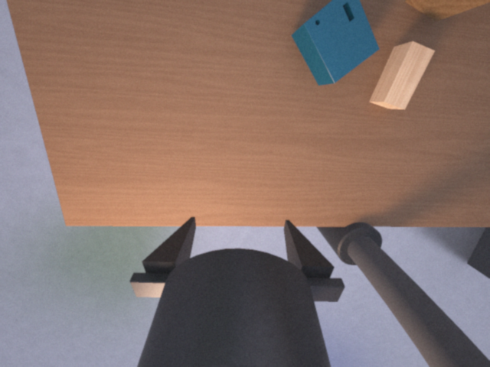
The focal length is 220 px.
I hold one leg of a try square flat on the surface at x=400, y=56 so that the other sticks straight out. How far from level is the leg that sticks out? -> ~0 deg
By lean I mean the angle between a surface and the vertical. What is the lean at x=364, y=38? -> ~90 deg
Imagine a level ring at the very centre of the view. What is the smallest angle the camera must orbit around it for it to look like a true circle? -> ~22 deg
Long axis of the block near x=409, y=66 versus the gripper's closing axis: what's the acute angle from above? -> ~76 deg
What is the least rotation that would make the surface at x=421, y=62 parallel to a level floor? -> ~0 deg
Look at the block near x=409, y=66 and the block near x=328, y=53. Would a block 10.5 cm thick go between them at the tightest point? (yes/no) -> No
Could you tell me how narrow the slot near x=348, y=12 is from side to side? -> ~0.7 cm
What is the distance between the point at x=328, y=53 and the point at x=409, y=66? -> ~12.4 cm
